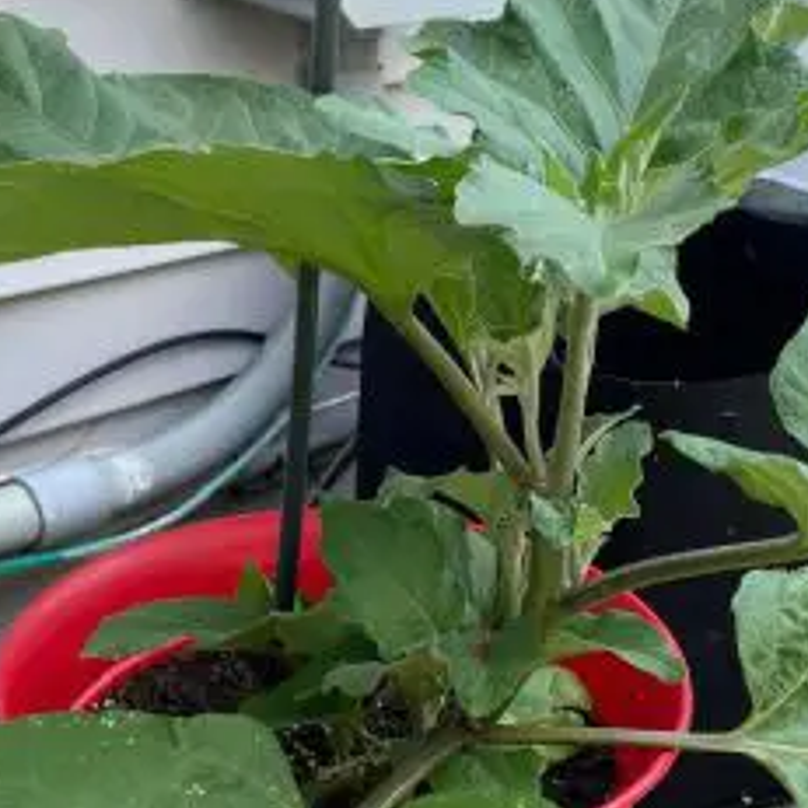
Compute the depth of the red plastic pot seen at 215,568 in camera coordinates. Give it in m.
It's roughly 1.170m from the lens.
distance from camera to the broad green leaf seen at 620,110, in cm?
It's about 95.2cm away.
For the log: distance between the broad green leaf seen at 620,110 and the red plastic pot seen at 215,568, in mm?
Best guess: 344mm.
